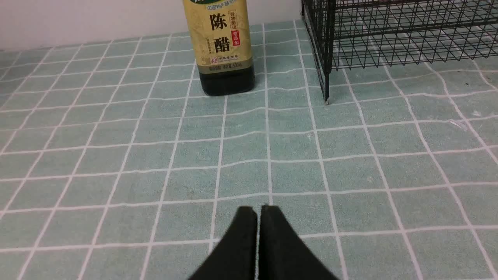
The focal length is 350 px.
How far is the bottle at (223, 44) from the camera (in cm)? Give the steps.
Actual size ≈ 5.9 cm
Edges: (194, 48), (250, 42)
Size in pixels = √((250 − 194)² + (48 − 42)²) = 56 px
Distance = focal length × actual size / size in pixels = 350 × 5.9 / 56 = 36.9 cm
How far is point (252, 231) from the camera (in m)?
0.095
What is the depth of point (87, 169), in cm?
33.1
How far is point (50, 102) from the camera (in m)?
0.430
